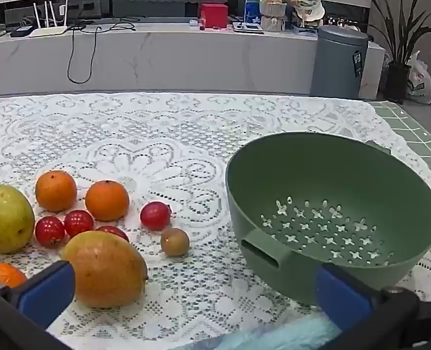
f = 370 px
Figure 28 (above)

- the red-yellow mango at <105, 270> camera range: 25.8 cm.
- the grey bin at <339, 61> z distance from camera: 160.4 cm.
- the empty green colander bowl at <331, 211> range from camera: 40.6 cm.
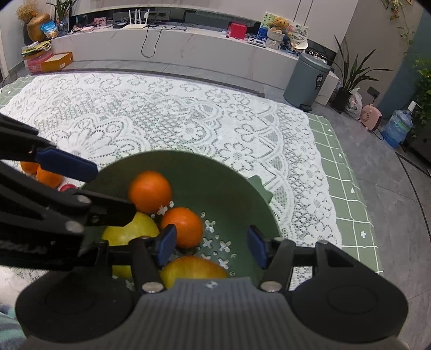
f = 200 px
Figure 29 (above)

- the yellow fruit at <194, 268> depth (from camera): 16.2 cm.
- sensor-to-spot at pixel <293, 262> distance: 7.6 cm.
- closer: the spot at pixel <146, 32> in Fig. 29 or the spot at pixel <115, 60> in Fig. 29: The spot at pixel <146, 32> in Fig. 29.
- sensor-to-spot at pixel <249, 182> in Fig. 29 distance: 19.8 cm.
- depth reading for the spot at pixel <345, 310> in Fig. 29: 3.8 cm.
